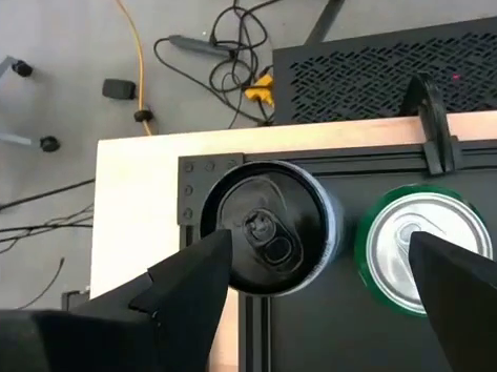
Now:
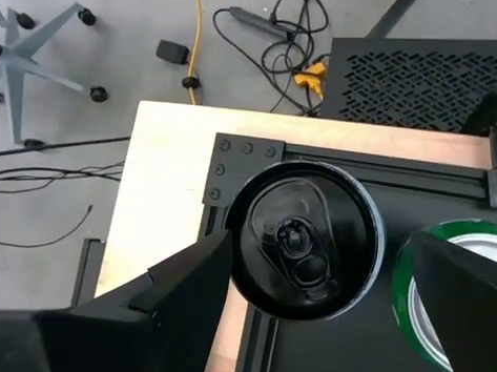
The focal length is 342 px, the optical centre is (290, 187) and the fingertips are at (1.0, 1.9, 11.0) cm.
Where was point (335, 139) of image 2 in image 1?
[288, 142]
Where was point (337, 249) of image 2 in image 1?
[296, 229]
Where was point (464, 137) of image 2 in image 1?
[399, 119]
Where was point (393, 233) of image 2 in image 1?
[352, 214]
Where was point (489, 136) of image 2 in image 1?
[418, 114]
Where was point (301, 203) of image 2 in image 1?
[260, 197]
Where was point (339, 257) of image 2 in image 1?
[299, 235]
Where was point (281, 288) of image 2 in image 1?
[256, 271]
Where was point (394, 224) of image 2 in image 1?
[350, 205]
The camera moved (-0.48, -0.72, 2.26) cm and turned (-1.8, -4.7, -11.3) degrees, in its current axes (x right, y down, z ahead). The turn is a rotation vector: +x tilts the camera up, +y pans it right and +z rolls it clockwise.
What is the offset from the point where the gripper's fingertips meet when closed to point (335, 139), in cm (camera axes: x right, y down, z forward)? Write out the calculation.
In image 1: (288, 142)
Lens distortion: small
Corrected for the turn = (288, 142) rotated by (1.8, 4.7, 11.3) degrees = (326, 134)
Shift in x = 326 - 335 = -9 px, too small to triangulate
Depth by eye ~ 27.7 cm
Right of the camera = (x - centre x) * depth / focal length = (335 - 290) * 27.7 / 342 = 3.6 cm
Down from the camera = (y - centre y) * depth / focal length = (139 - 187) * 27.7 / 342 = -3.9 cm
From the fingertips = (right, down, depth) - fingertips = (3.6, -3.9, 27.7) - (1.0, 1.9, 11.0) = (2.6, -5.8, 16.7) cm
If I closed now, would that point be between the fingertips? no
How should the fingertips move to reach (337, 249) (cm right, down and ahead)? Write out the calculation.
In image 1: (296, 229)
Lens distortion: small
Corrected for the turn = (296, 229) rotated by (1.8, 4.7, 11.3) degrees = (317, 221)
Shift in y = 221 - 249 = -28 px
Pixels from centre = 221 - 187 = 34 px
Depth = (focal length * move down - pixels from centre * move ahead) / shift = (342 * (-0.72) - 34 * 2.26) / (-28) = (-246.24 - 76.84) / (-28) = -323.08 / (-28) = 11.5 cm
Right of the camera = (x - centre x) * depth / focal length = (337 - 290) * 11.5 / 342 = 1.6 cm
Down from the camera = (y - centre y) * depth / focal length = (249 - 187) * 11.5 / 342 = 2.1 cm
From the fingertips = (right, down, depth) - fingertips = (1.6, 2.1, 11.5) - (1.0, 1.9, 11.0) = (0.6, 0.2, 0.5) cm
If I closed now, would that point be between the fingertips? yes
